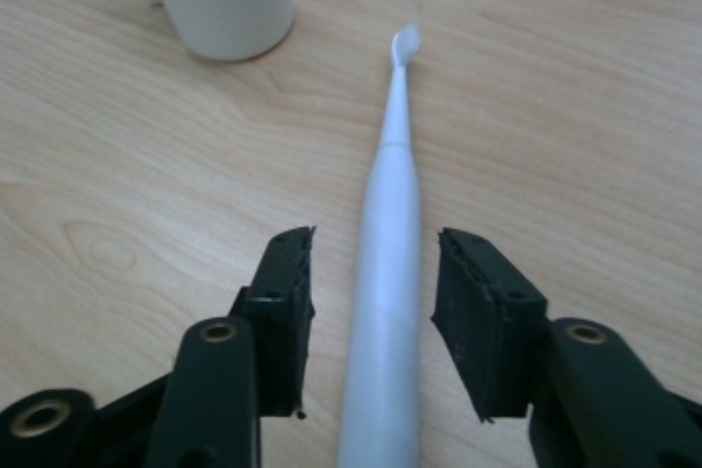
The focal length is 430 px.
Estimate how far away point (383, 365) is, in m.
0.14
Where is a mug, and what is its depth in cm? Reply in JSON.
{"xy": [230, 30], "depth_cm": 22.8}
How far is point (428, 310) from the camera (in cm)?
16.9
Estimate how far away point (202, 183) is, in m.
0.21
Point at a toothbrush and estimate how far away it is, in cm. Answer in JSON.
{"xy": [377, 435], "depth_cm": 13.4}
